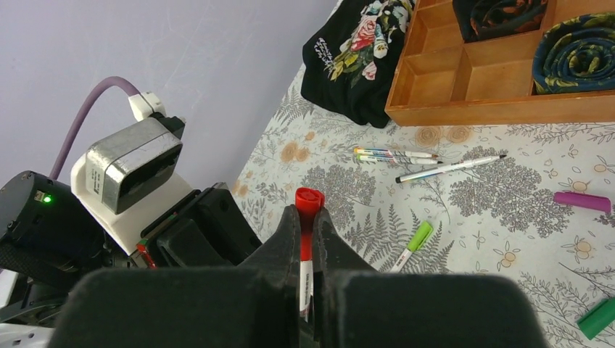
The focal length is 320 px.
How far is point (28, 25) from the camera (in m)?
0.468
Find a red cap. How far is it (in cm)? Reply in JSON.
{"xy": [308, 197], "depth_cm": 14.1}
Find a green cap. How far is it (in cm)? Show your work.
Pixel: (423, 232)
Edges: (410, 250), (429, 224)
Apparent span = √((429 - 410)² + (250 - 224)²) = 32 px
True span ≈ 3.9 cm
Depth = focal length × true span / apparent span = 320 × 3.9 / 32 = 39.0 cm
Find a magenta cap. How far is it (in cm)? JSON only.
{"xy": [579, 199], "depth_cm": 29.8}
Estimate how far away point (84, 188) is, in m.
0.163
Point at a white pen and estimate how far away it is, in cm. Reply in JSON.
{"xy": [468, 163], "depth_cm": 38.0}
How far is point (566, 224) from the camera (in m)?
0.305
